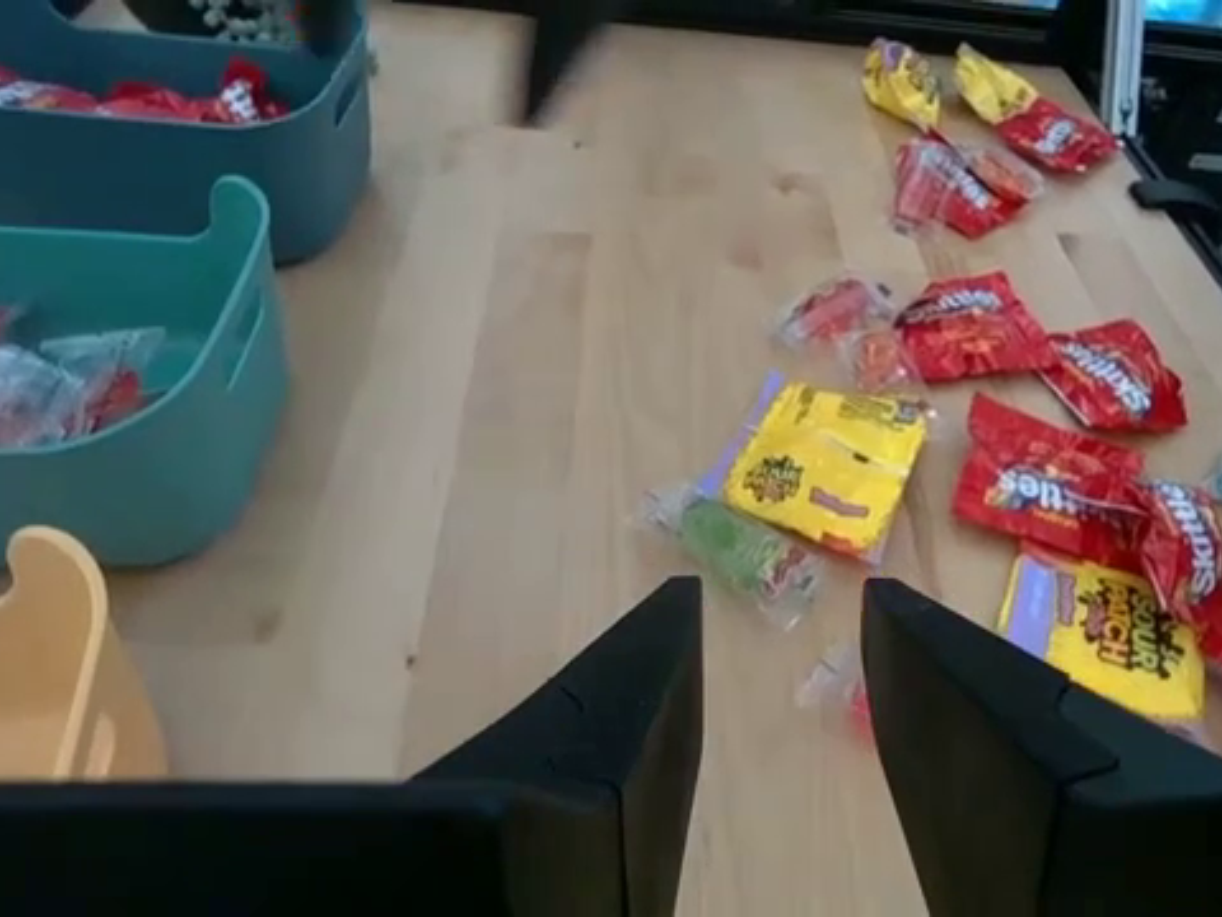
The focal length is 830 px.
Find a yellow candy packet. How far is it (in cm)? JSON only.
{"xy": [810, 472], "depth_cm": 33.7}
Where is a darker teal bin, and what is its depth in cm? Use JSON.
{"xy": [143, 485], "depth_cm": 25.0}
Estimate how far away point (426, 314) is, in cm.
39.3
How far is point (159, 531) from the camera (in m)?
0.27
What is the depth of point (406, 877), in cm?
3.6
